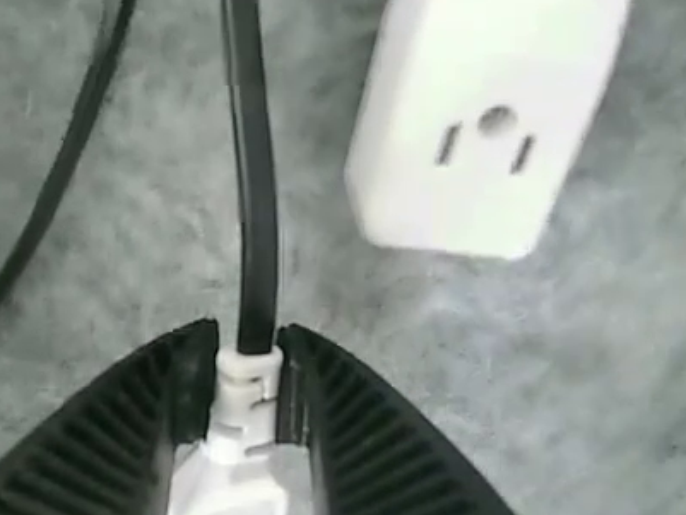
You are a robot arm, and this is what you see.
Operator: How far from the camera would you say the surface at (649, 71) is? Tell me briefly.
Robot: The range from the camera to the surface at (649, 71) is 135 millimeters.
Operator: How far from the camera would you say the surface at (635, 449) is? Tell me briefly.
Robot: The range from the camera to the surface at (635, 449) is 177 millimeters.
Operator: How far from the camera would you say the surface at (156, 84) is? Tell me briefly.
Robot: The range from the camera to the surface at (156, 84) is 131 millimeters.
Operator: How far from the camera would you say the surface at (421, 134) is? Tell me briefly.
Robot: The range from the camera to the surface at (421, 134) is 116 millimeters.
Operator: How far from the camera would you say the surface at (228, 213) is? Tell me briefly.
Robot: The range from the camera to the surface at (228, 213) is 143 millimeters.
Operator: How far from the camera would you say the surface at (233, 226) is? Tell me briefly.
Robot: The range from the camera to the surface at (233, 226) is 145 millimeters.
